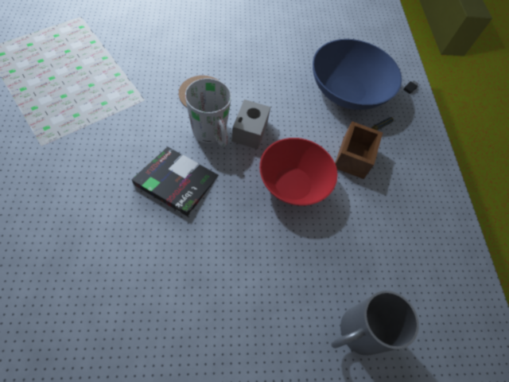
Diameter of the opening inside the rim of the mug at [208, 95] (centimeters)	7.7
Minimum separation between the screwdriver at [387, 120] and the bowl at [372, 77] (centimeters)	3.3
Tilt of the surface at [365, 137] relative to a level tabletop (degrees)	90
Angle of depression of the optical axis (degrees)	61
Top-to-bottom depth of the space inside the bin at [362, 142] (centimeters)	4.3
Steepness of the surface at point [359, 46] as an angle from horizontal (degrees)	70
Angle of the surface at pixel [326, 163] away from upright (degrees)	27
